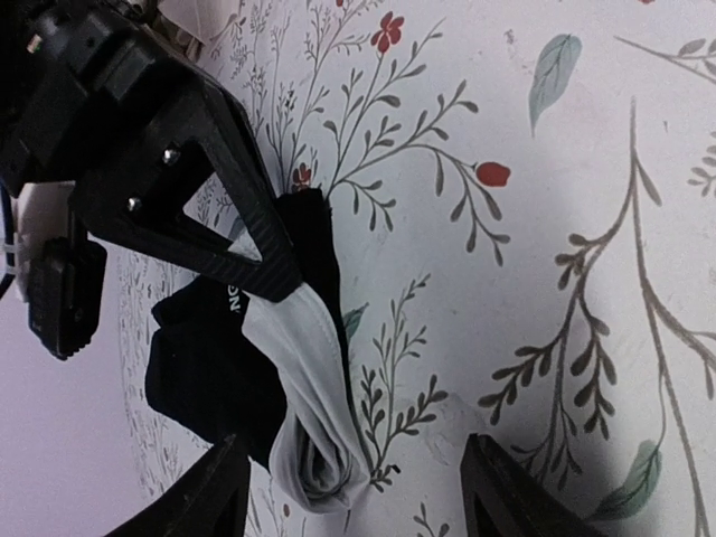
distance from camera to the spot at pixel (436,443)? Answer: 10.6 cm, roughly.
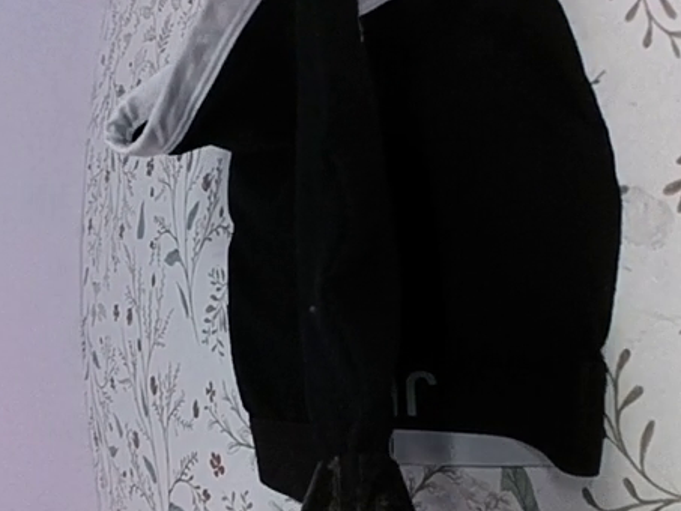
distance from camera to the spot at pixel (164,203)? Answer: 36.2 cm, roughly.
